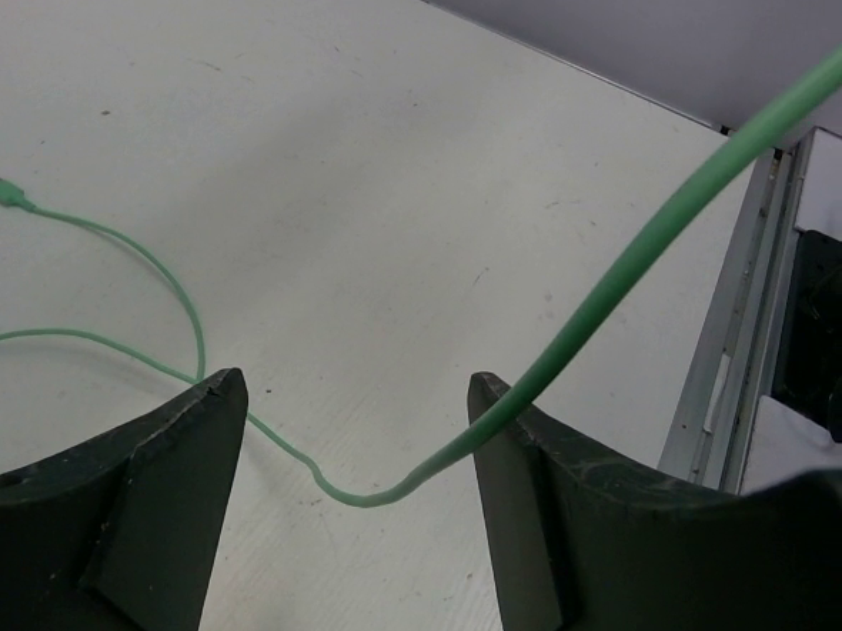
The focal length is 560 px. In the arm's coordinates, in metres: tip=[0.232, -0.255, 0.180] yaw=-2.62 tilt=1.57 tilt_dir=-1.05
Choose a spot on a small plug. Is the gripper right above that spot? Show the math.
Small plug: at (6, 193)
Where the gripper would land: (316, 561)
Offset right in the picture ≈ -0.229 m
Offset up in the picture ≈ 0.224 m
Picture right, in the arm's axes = (cos(yaw), sin(yaw)) = (cos(-2.62), sin(-2.62)) = (-0.867, -0.498)
Picture up, in the arm's axes = (-sin(yaw), cos(yaw)) = (0.498, -0.867)
Move = offset right * picture right + offset up * picture up = -0.229 * (-0.867, -0.498) + 0.224 * (0.498, -0.867) = (0.310, -0.080) m
Goal = tip + move = (0.232, -0.255) + (0.310, -0.080) = (0.542, -0.335) m
Length of the move = sqrt(0.310^2 + (-0.080)^2) = 0.320 m
Lined up (within 0.02 m)? 0.320 >= 0.02, so no
